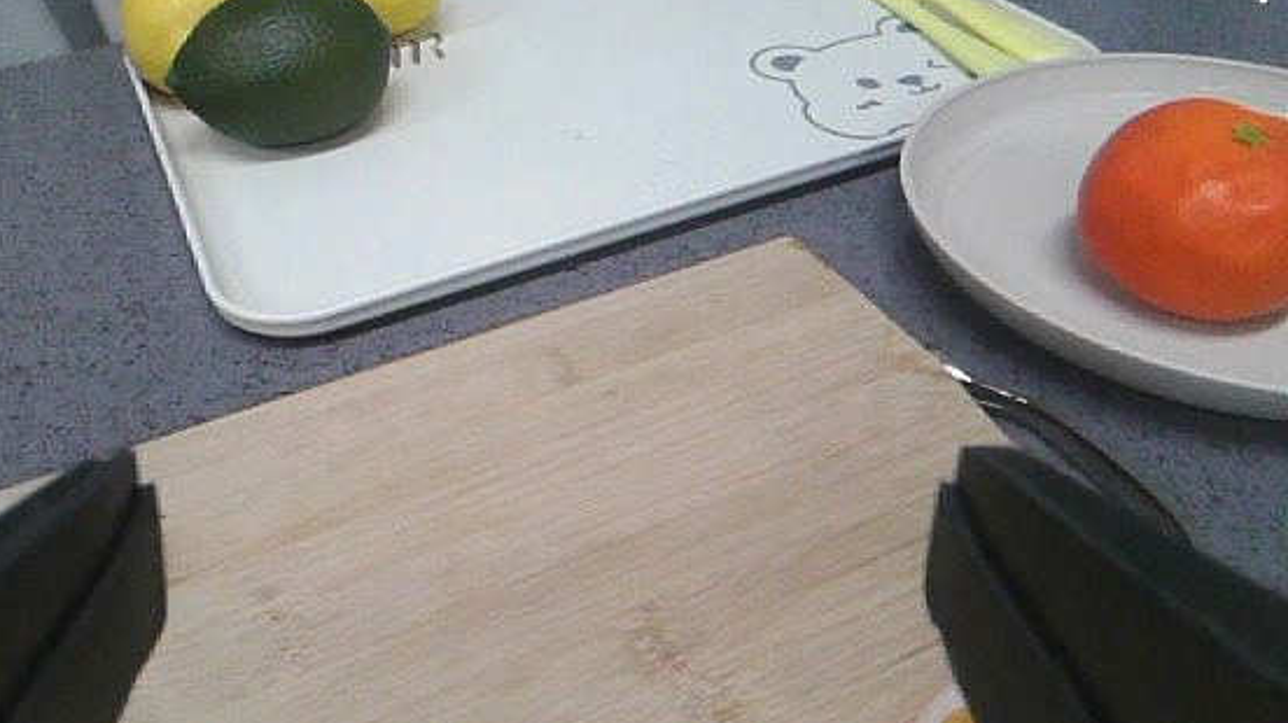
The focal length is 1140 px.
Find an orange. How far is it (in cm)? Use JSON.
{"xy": [1181, 218], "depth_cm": 33.4}
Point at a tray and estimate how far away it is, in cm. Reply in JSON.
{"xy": [617, 82], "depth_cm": 50.8}
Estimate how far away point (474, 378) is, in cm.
33.3
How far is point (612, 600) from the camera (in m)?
0.27
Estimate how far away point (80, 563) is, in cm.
8.7
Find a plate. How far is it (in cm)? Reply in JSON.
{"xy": [995, 159], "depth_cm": 43.4}
